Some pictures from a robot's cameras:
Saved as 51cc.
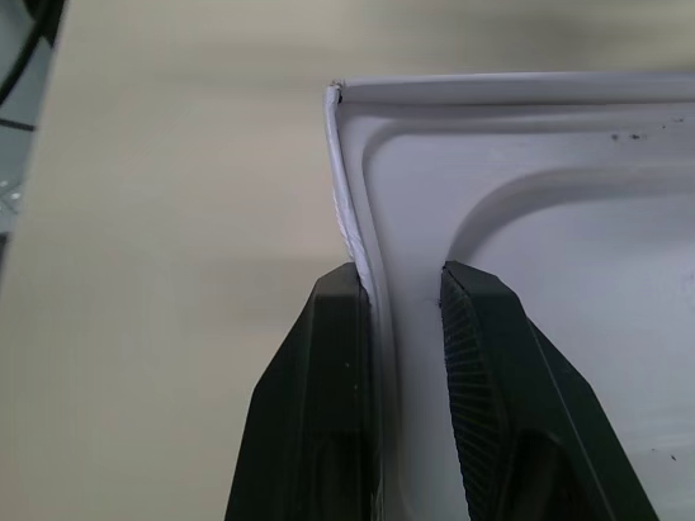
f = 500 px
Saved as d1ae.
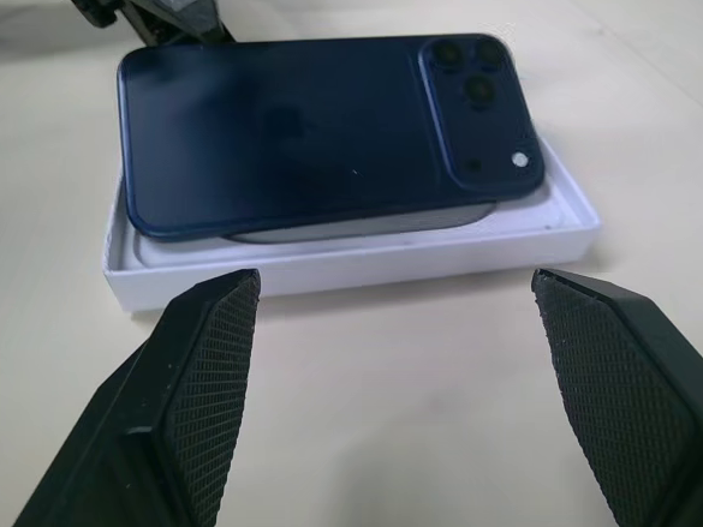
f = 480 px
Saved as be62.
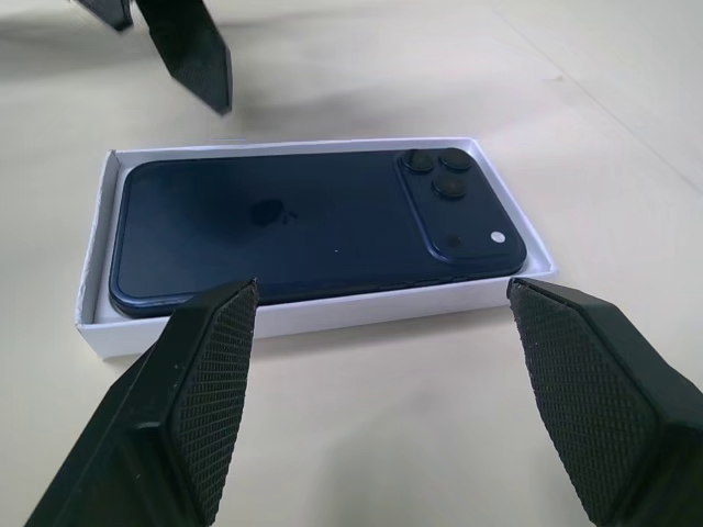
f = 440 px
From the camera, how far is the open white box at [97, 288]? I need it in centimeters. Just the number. 14.9
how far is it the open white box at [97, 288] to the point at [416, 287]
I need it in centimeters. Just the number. 11.3
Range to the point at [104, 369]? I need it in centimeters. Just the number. 14.1
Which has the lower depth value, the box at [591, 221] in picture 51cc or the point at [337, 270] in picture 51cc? point at [337, 270] in picture 51cc
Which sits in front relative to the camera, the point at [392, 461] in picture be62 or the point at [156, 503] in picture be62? point at [156, 503] in picture be62
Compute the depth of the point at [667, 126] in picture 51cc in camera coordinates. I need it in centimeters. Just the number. 12.4
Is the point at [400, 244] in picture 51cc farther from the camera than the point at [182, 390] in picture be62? Yes.
